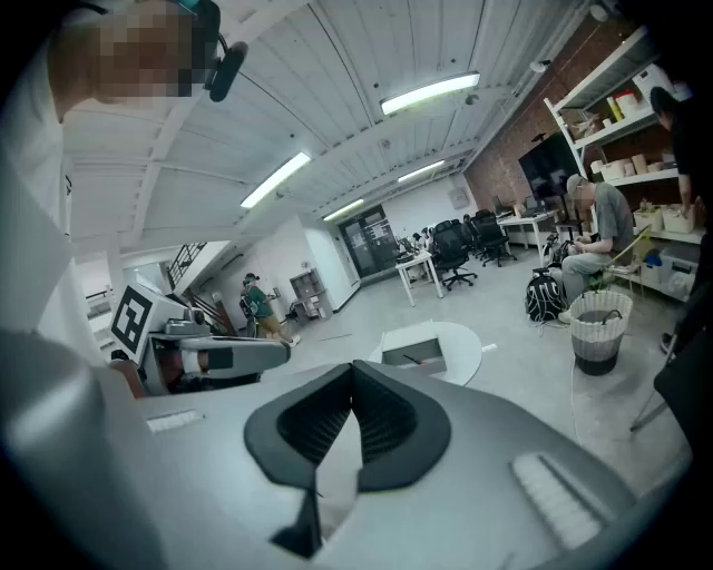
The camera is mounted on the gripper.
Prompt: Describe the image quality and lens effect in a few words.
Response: Wide fisheye view with dark corners, slightly soft

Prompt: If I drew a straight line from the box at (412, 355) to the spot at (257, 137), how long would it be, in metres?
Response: around 2.57 meters

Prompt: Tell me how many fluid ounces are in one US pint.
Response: 16 fluid ounces

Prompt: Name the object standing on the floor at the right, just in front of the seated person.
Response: A white and dark basket

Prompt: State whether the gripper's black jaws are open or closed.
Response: The gripper's jaws look closed, with their tips meeting.

